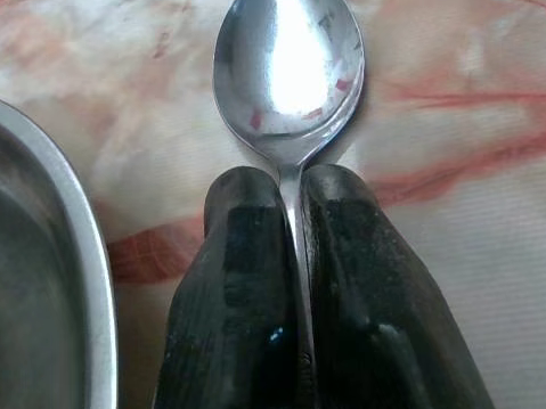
Operator: distance camera the spot at x=83, y=272
Answer in cm.
Robot: 7.4 cm
Operator: what depth is the spot at x=318, y=117 at
Answer in cm.
Robot: 11.7 cm
Operator: Between the spot at x=508, y=213 and the spot at x=108, y=80, what's closest to the camera?
Robot: the spot at x=508, y=213
Operator: Compute the depth of the spot at x=415, y=96 in camera coordinates. Answer in cm.
Robot: 11.3 cm
